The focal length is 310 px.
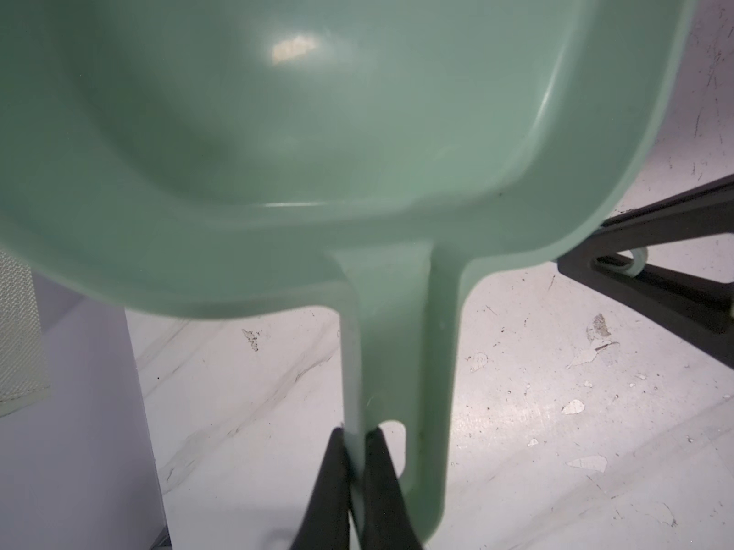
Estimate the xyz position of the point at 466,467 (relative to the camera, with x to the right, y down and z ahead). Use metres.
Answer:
(0.094, 0.172, 0.300)

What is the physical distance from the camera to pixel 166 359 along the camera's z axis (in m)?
0.380

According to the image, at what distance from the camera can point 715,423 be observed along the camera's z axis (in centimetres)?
25.5

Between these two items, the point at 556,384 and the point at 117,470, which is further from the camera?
the point at 117,470

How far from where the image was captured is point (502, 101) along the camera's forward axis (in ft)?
0.286

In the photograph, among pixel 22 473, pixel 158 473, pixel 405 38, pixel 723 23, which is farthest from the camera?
pixel 158 473

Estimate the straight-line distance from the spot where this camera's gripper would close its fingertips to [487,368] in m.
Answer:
0.232

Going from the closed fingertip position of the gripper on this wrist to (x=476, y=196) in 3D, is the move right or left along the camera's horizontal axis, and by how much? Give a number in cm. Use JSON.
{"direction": "right", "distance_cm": 3.6}

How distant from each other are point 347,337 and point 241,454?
1.223ft

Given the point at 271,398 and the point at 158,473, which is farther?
the point at 158,473

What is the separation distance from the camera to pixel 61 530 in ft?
1.105

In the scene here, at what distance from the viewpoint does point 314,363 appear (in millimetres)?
334

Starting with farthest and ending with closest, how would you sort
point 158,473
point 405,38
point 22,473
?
point 158,473 > point 22,473 > point 405,38

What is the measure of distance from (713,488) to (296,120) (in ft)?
1.302

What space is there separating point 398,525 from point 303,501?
0.345 metres

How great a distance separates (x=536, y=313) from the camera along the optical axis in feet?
0.927

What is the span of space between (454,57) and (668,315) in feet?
0.438

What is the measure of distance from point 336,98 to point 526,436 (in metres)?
0.316

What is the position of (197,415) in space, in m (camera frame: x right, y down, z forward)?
(-0.206, 0.160, 0.371)

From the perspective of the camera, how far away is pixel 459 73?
0.268ft

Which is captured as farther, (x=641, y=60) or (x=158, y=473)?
(x=158, y=473)

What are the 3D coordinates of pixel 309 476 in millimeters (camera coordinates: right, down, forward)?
(-63, 206, 339)

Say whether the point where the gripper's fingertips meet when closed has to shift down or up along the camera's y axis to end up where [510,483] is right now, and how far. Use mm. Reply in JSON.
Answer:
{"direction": "down", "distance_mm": 130}

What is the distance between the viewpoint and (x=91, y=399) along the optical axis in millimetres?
381

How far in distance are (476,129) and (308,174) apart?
49 mm

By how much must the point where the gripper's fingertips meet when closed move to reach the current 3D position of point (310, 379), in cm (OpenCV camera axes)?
(-5.8, 5.6, 24.1)

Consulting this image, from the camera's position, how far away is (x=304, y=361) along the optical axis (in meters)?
0.336
